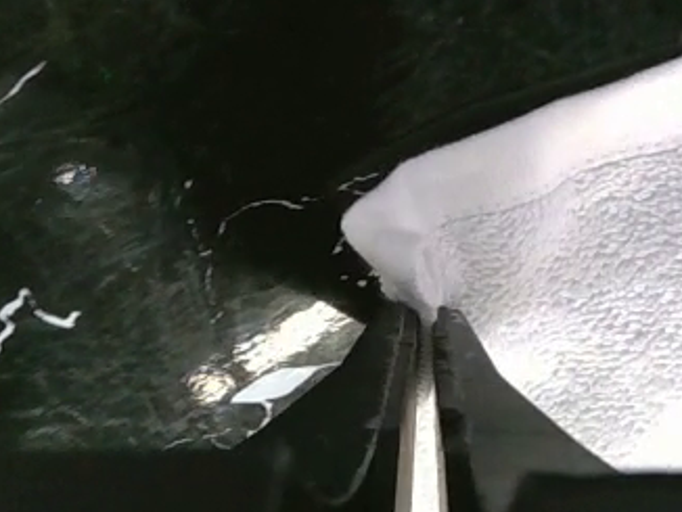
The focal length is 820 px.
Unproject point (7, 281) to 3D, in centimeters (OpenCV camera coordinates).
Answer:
(-5.3, 0.4, 13.7)

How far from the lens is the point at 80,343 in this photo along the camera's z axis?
145mm

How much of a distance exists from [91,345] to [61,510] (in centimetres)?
11.6

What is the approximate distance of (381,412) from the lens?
0.307 feet

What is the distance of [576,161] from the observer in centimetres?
13.5

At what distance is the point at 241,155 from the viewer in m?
0.130

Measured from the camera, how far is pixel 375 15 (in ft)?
0.395

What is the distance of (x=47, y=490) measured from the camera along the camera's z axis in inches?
1.38

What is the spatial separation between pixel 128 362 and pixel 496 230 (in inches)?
2.70

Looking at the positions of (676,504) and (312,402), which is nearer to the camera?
(676,504)

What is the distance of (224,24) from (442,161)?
0.041 m

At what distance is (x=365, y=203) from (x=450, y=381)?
0.043m

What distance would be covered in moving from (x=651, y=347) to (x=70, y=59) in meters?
0.115

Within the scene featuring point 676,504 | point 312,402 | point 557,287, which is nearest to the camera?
point 676,504

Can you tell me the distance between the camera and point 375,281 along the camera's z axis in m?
0.147

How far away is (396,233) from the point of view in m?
0.140

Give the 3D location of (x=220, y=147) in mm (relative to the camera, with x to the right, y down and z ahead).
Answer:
(-18, -17, 129)

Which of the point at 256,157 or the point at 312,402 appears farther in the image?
the point at 256,157

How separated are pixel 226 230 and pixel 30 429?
0.053 m

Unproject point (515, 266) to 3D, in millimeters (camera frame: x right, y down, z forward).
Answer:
(31, 2, 144)

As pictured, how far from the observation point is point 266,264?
142 millimetres

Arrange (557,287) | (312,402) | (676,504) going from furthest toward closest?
(557,287) → (312,402) → (676,504)

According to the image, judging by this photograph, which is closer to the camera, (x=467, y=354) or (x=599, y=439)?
(x=467, y=354)
